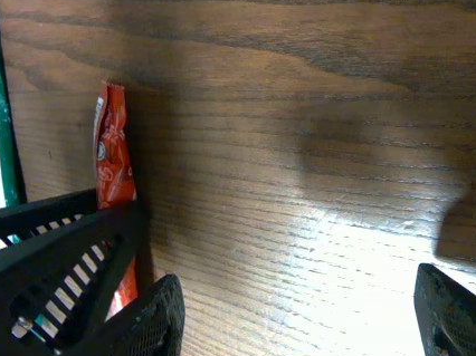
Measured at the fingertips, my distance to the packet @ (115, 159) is 9.9 cm.
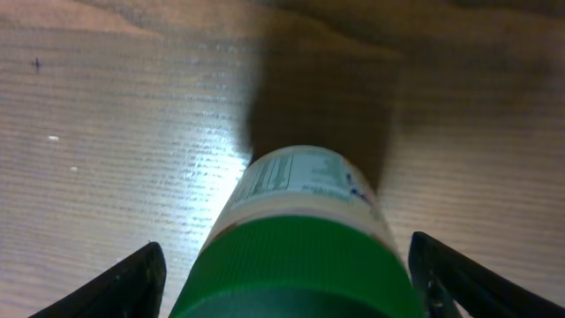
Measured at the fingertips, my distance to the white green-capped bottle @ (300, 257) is 3.3 cm.
